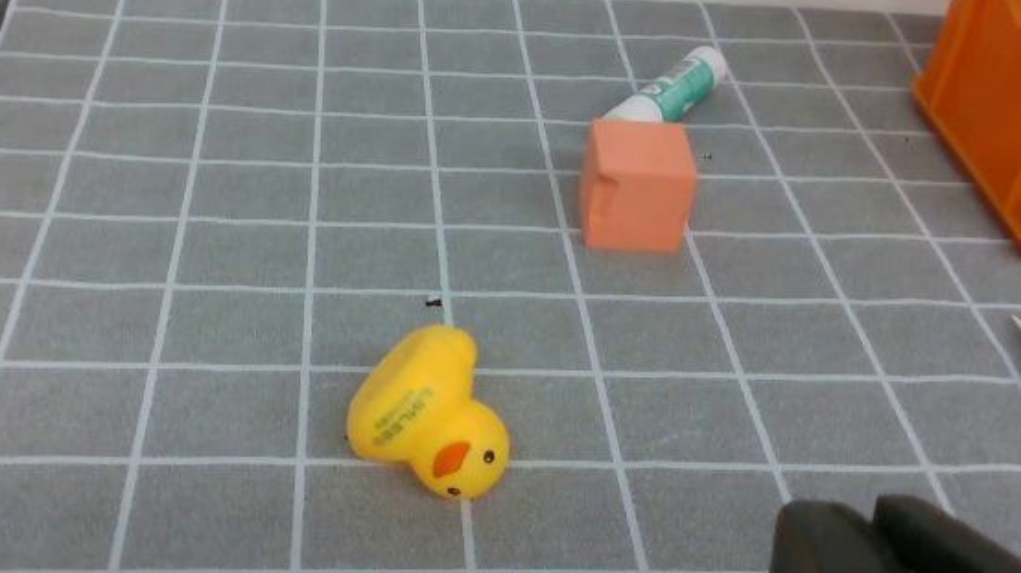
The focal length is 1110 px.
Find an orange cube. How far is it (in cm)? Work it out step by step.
Location: (638, 185)
Opposite edges: (633, 249), (642, 122)
Span in pixels = sqrt((642 - 633)^2 + (249 - 122)^2) = 127 px
Actual span ≈ 4.9 cm
Depth = focal length * actual span / span in pixels = 1110 * 4.9 / 127 = 42.8 cm
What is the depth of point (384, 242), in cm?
42.7
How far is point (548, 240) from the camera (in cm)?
43.3
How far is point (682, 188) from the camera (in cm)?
41.3
